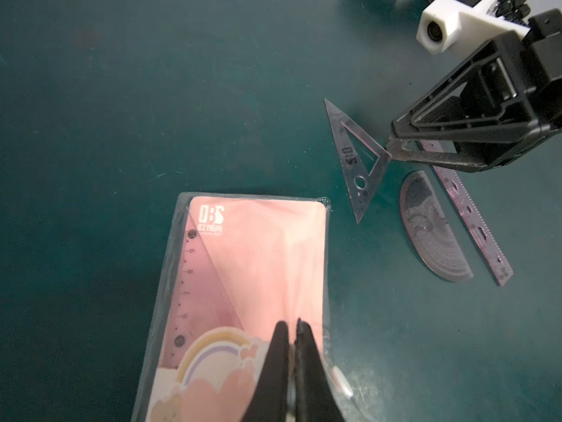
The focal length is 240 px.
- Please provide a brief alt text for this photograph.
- Transparent drawing instruments and a clear pouch lie on a dark green surface as robotic grippers reach into view.
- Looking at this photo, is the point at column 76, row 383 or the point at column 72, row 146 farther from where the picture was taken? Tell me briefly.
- Probably the point at column 72, row 146.
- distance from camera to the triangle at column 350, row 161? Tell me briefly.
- 7.7in or so.
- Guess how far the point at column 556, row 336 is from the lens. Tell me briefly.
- Somewhere near 8.4in.
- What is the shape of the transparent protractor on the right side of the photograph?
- It is semicircular.
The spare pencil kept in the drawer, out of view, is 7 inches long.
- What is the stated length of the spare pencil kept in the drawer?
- 7 inches
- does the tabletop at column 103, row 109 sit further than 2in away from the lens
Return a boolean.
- true
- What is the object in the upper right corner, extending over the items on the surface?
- It is a black robotic gripper attached to a white device.
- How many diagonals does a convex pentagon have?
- Five diagonals
